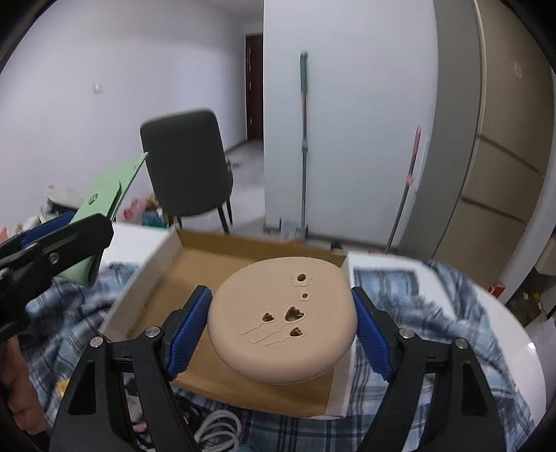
camera depth of pixel (410, 156): 96cm
camera depth of pixel (150, 128): 69cm
camera depth of pixel (167, 227): 156cm
camera depth of pixel (247, 195): 207cm
camera depth of pixel (241, 290): 11cm
camera depth of pixel (225, 132): 305cm
